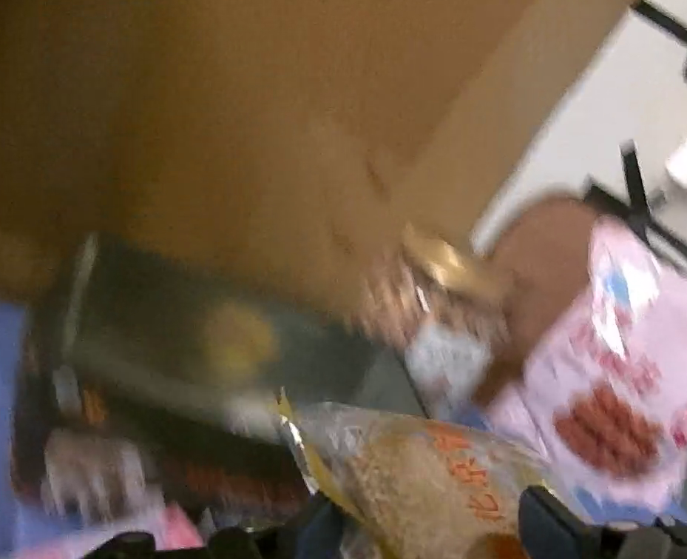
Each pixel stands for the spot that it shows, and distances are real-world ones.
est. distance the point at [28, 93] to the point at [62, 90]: 2.4 cm
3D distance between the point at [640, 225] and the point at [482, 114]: 22.6 cm
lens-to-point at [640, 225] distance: 49.9 cm
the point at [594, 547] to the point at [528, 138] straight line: 38.8 cm
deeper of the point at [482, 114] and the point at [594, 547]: the point at [482, 114]
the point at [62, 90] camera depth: 31.0 cm
